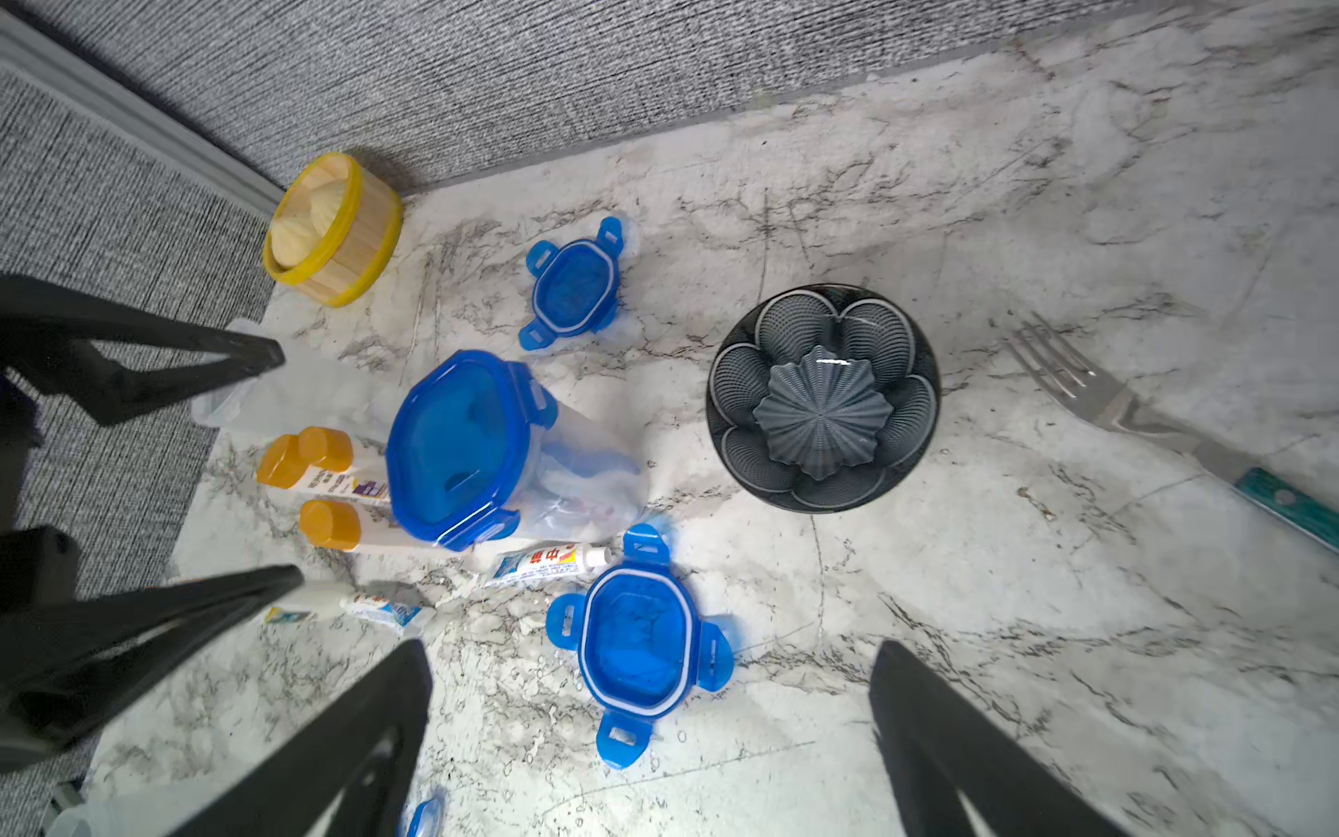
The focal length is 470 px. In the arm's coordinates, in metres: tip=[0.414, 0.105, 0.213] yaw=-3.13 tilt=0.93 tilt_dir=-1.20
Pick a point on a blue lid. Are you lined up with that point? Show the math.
Blue lid: at (457, 448)
Where the gripper would land if it went straight down: (803, 633)
Error right in the image: about -0.134 m
Error up in the image: about 0.077 m
Image right, in the arm's axes = (cos(yaw), sin(yaw)) = (cos(-3.13), sin(-3.13)) = (-1.000, -0.012)
Image up, in the arm's axes = (-sin(yaw), cos(yaw)) = (0.012, -1.000)
Move = error right * image right + error up * image up = -0.134 * (-1.000, -0.012) + 0.077 * (0.012, -1.000) = (0.135, -0.075) m
Goal = tip + move = (0.414, 0.105) + (0.135, -0.075) = (0.549, 0.030) m
Length of the move = sqrt(0.135^2 + (-0.075)^2) = 0.154 m
Lined up (within 0.02 m)? 0.154 >= 0.02, so no
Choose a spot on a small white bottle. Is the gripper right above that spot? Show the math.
Small white bottle: at (328, 463)
Where the gripper would land if it went straight down: (803, 633)
Error right in the image: about -0.282 m
Error up in the image: about 0.092 m
Image right, in the arm's axes = (cos(yaw), sin(yaw)) = (cos(-3.13), sin(-3.13)) = (-1.000, -0.012)
Image up, in the arm's axes = (-sin(yaw), cos(yaw)) = (0.012, -1.000)
Move = error right * image right + error up * image up = -0.282 * (-1.000, -0.012) + 0.092 * (0.012, -1.000) = (0.283, -0.089) m
Goal = tip + move = (0.414, 0.105) + (0.283, -0.089) = (0.697, 0.016) m
Length of the move = sqrt(0.283^2 + (-0.089)^2) = 0.297 m
Lined up (within 0.02 m)? 0.297 >= 0.02, so no
